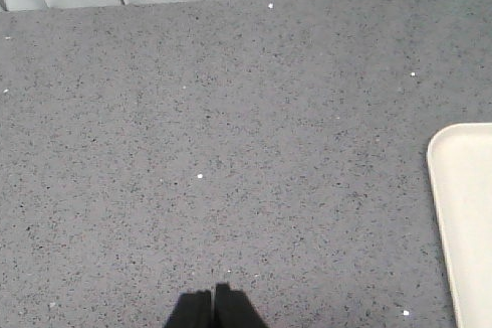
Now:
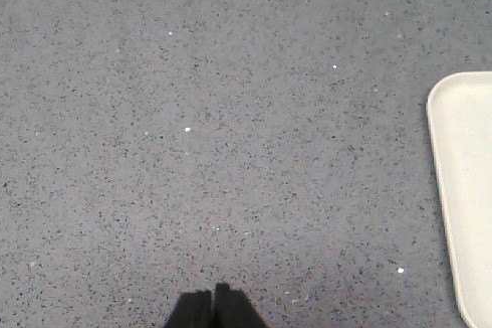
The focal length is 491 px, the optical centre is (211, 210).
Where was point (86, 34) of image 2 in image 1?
[106, 88]
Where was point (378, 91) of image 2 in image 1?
[380, 140]
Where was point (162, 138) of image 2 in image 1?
[176, 184]
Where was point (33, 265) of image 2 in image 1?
[53, 305]
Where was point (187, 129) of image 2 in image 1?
[199, 176]
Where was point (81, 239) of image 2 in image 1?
[99, 281]
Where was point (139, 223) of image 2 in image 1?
[154, 265]
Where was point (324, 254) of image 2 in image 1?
[332, 296]
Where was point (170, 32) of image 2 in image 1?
[184, 86]
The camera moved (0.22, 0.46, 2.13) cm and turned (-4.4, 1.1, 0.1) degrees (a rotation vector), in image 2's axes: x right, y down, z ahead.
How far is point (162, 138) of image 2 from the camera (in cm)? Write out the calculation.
In image 1: (176, 184)
Lens distortion: small
With the camera's turn undone = (176, 184) rotated by (4.4, -1.1, -0.1) degrees = (166, 146)
Shift in y = 146 - 138 = 8 px, too small to triangulate
Estimated depth ~ 42.2 cm
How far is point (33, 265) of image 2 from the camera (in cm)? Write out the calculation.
In image 1: (53, 305)
Lens distortion: small
With the camera's turn undone = (53, 305) rotated by (4.4, -1.1, -0.1) degrees = (45, 267)
Shift in x = 45 - 33 = 12 px
Pixels from centre = 45 - 211 = -166 px
Depth = (focal length * move right - pixels from centre * move ahead) / shift = (491 * 0.22 - (-166) * 2.13) / 12 = (108.02 - (-353.58)) / 12 = 461.6 / 12 = 38.5 cm
